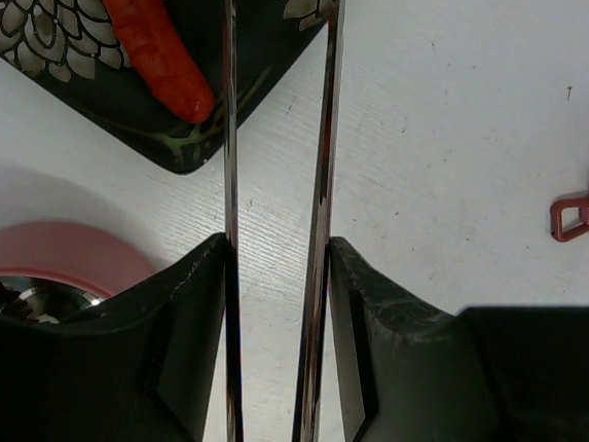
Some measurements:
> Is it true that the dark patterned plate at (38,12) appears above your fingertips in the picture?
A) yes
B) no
A)
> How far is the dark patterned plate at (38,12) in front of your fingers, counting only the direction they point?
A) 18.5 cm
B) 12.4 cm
B)
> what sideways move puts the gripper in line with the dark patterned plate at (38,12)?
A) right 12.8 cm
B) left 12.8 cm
B)
